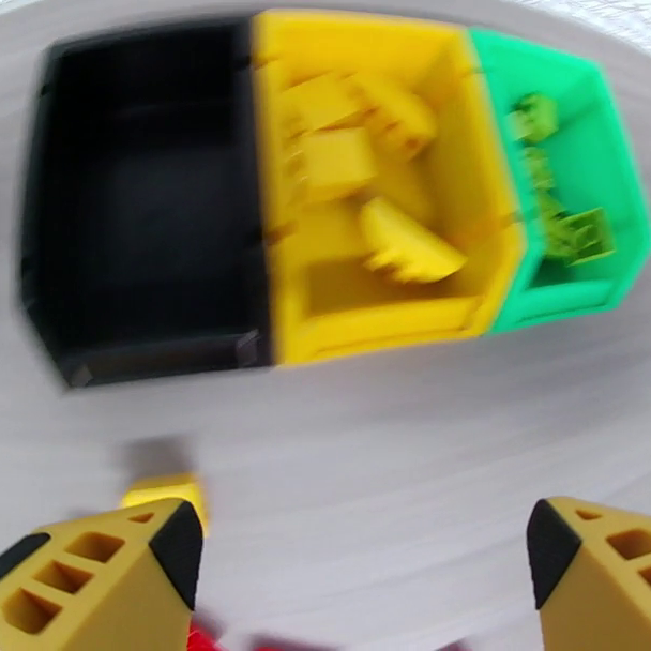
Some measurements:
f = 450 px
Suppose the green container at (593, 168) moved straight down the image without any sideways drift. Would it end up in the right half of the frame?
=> yes
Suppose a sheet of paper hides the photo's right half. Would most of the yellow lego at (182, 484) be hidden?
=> no
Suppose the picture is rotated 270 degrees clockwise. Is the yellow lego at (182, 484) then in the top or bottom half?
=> bottom
